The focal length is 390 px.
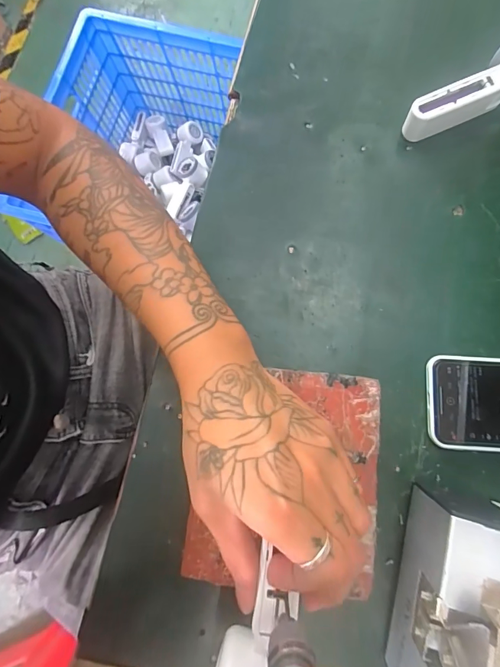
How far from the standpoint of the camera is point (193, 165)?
905 millimetres

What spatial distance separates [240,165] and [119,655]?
402mm

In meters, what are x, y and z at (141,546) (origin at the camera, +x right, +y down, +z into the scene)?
(-0.082, 0.162, 0.337)

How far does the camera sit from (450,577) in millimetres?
242

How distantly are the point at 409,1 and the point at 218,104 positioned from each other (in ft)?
2.170

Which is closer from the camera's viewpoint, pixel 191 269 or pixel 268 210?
pixel 191 269

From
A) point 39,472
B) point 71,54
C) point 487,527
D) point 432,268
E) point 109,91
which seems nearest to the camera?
point 487,527

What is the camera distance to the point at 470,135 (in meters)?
0.347

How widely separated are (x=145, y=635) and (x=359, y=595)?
6.44 inches

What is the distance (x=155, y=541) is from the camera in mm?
335

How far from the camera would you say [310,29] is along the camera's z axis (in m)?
0.373

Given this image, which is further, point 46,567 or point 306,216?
point 46,567

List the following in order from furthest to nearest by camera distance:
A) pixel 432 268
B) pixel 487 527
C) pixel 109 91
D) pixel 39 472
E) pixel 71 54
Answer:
pixel 109 91 > pixel 71 54 > pixel 39 472 > pixel 432 268 > pixel 487 527

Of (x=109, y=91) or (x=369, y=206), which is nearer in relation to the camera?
(x=369, y=206)

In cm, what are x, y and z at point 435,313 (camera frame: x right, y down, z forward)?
(16.8, -1.9, 33.7)

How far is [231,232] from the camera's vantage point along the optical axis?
1.180ft

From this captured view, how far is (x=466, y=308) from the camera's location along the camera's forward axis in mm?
334

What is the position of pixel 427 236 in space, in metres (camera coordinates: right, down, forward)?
(0.168, -0.093, 0.344)

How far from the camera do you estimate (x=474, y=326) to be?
0.332 m

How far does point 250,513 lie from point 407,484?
0.165 meters

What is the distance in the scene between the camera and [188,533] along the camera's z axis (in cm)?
29.6

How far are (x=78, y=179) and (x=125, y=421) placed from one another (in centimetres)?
28.3

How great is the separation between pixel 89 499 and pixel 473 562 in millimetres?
374
